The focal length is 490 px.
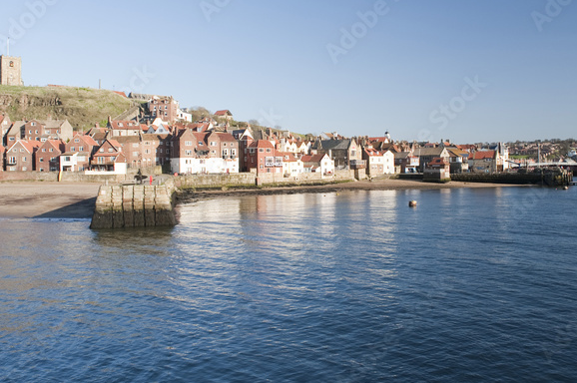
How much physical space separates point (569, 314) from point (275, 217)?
1585 inches

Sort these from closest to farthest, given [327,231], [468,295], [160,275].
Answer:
1. [468,295]
2. [160,275]
3. [327,231]

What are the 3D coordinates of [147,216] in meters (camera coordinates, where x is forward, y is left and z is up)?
(51.32, 14.34, -2.60)

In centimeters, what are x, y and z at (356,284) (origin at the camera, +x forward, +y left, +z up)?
(2756, -385, -521)

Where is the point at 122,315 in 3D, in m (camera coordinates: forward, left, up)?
(22.50, 7.29, -5.48)

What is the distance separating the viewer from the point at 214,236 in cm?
4450

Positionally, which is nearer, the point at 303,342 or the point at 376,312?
the point at 303,342

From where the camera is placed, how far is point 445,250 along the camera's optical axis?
37065 mm

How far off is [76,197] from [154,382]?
64187 mm

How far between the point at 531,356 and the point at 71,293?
70.2 feet

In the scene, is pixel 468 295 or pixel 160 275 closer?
pixel 468 295

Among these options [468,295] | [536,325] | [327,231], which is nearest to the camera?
[536,325]

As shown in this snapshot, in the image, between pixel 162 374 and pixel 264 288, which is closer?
pixel 162 374

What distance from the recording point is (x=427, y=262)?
32869 millimetres

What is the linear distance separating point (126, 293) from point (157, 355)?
8.84 meters

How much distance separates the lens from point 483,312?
22.0 m

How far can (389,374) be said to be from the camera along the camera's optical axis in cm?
1613

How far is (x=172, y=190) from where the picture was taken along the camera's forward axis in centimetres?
6714

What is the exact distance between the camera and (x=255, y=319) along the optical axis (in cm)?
2167

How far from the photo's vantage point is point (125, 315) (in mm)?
22504

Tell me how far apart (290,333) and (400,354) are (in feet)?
14.7

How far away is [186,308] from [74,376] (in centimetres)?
720

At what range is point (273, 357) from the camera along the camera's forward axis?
17651 mm
